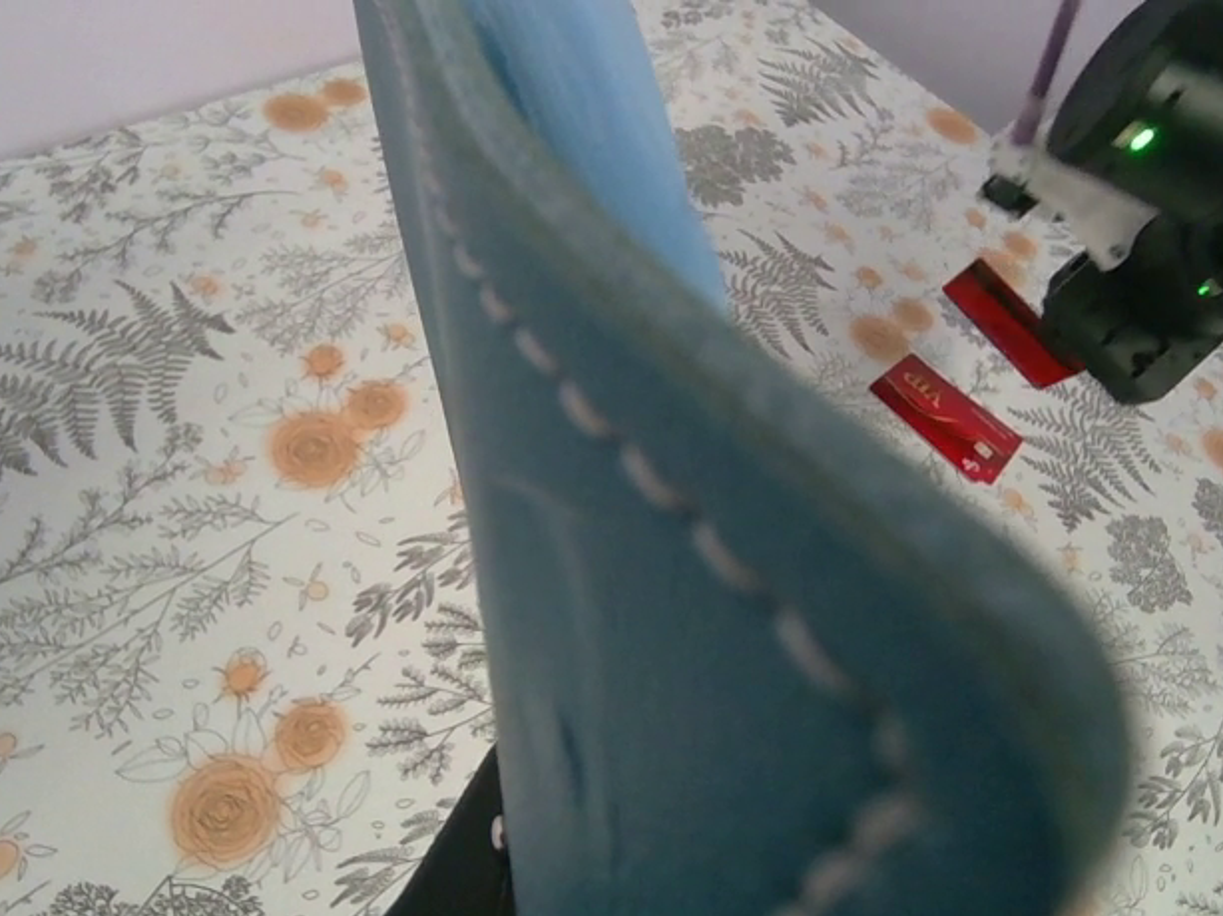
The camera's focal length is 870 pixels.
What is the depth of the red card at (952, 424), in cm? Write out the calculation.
Real size ≈ 9.1 cm
Endpoints: (886, 373), (1005, 465)
Size in the image = √((1005 − 886)² + (465 − 373)²) = 150 px
Distance = focal length × real size ÷ size in the image = 870 × 9.1 ÷ 150 = 52.8 cm
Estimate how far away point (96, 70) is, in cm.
49.3
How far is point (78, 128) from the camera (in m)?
0.51
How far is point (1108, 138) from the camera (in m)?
0.28
